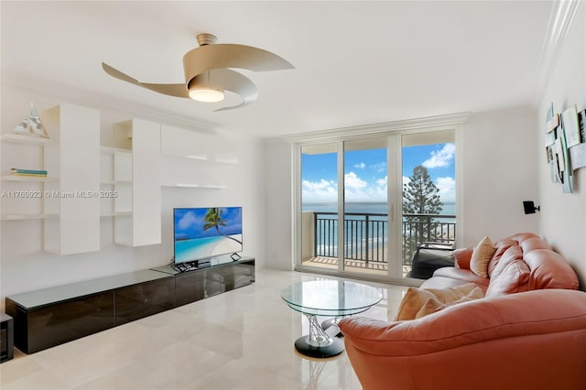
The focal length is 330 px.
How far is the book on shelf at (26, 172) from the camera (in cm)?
300.4
